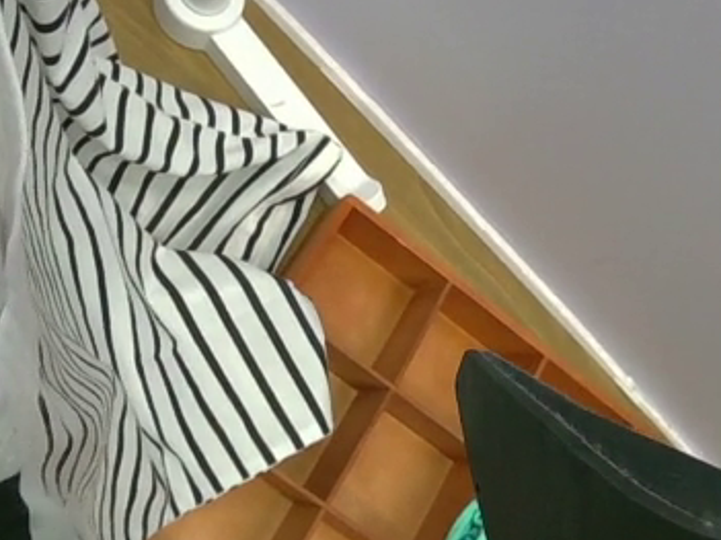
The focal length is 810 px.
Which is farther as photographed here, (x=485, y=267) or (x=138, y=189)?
(x=485, y=267)

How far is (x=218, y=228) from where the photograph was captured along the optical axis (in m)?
0.50

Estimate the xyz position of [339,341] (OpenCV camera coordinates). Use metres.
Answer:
(-0.014, 0.048, 0.536)

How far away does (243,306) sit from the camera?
444 millimetres

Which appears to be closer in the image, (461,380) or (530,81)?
(461,380)

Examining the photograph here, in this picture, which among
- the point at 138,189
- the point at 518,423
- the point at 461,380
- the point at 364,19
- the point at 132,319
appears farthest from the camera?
the point at 364,19

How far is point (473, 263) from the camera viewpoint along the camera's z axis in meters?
0.61

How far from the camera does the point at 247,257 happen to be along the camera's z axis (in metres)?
0.51

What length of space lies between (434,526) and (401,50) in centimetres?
31.4

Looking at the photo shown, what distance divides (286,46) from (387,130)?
0.314 ft

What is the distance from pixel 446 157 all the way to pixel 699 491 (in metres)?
0.52

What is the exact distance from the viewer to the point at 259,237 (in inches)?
20.23

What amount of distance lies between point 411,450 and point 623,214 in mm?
206

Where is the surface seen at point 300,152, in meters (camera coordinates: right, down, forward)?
(-0.039, -0.075, 0.517)

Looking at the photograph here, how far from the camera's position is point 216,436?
0.42m

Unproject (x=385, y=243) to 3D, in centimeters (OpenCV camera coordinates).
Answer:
(1.5, -1.7, 53.5)

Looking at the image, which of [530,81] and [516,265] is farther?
[516,265]

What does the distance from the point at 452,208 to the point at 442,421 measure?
17.4cm

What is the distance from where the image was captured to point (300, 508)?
486 mm

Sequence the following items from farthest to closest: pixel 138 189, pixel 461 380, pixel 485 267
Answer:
pixel 485 267
pixel 138 189
pixel 461 380

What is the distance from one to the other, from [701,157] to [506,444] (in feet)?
1.28

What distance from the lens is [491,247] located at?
24.49 inches

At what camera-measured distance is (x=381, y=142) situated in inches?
23.48
